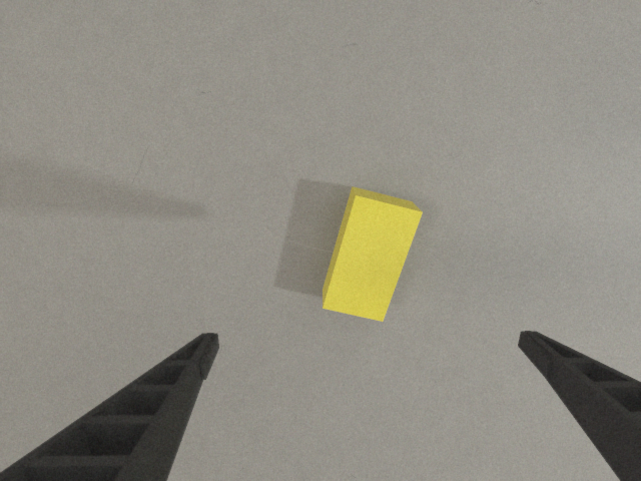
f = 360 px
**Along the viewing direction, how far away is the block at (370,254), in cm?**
19.4

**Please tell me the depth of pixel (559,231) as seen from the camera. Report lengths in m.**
0.214

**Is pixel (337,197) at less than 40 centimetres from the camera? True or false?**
true

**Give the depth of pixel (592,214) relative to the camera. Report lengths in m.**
0.210

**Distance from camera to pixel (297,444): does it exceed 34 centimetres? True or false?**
false

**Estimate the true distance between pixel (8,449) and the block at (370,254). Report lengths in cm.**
31.4

